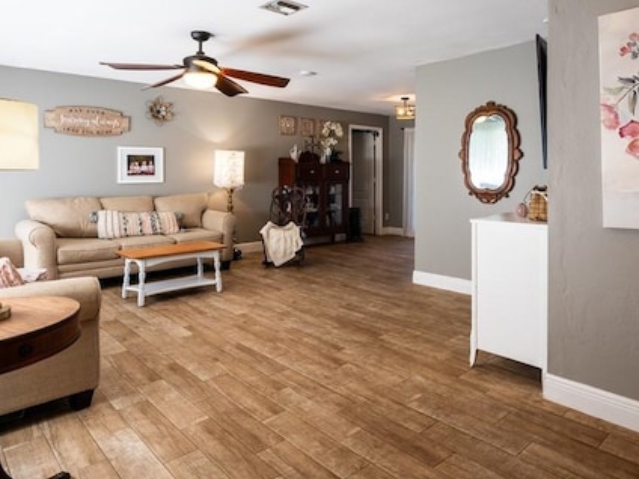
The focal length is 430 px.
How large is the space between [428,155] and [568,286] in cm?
272

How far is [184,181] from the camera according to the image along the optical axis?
620cm

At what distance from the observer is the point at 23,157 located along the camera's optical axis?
1.62m

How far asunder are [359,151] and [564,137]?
649 cm

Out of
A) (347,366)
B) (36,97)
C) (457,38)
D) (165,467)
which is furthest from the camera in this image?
(36,97)

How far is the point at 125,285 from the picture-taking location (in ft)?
14.1

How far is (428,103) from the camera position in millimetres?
4555

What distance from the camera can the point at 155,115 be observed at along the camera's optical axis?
19.2 ft

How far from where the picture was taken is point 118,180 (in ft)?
18.8

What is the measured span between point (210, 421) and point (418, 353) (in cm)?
138

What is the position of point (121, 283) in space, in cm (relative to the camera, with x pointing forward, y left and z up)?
(506, 215, -47)

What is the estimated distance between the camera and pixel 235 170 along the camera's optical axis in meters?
6.08

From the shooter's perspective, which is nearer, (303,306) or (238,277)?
(303,306)

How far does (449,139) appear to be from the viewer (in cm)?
440

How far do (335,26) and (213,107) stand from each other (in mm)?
3331

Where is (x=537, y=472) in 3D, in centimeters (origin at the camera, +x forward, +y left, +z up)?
(174, -88, -93)

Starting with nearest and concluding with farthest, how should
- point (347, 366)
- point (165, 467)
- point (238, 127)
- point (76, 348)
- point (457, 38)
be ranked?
point (165, 467)
point (76, 348)
point (347, 366)
point (457, 38)
point (238, 127)

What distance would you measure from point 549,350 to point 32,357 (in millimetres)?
2290

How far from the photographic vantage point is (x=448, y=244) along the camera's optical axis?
4.50m

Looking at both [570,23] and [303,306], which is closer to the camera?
[570,23]

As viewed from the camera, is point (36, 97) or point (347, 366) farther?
point (36, 97)

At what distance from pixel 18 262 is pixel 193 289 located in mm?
1486

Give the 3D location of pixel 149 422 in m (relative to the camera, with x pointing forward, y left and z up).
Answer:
(2.27, 0.81, -0.88)
